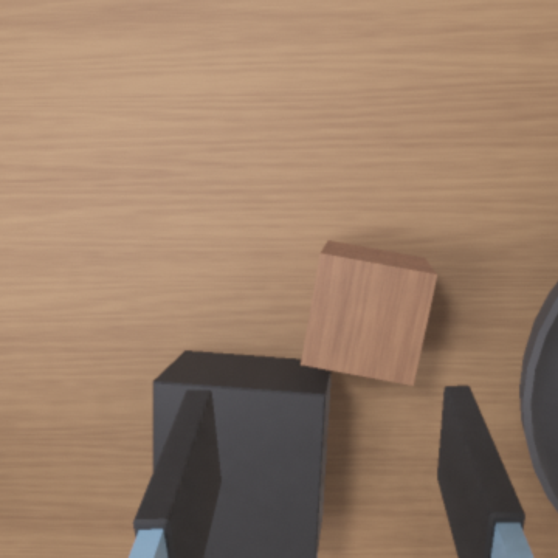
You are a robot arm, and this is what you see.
- left/right shift for the block located at (x=369, y=312): Right by 0.02 metres
- lateral correction for the box located at (x=258, y=448): Left by 0.03 metres
- the block located at (x=369, y=312) depth from viewpoint: 0.23 metres
- the box located at (x=258, y=448) above/below tool axis (wrist cam): Down by 0.09 metres
- L/R offset from the jaws to the point at (x=179, y=254): Left by 0.07 metres
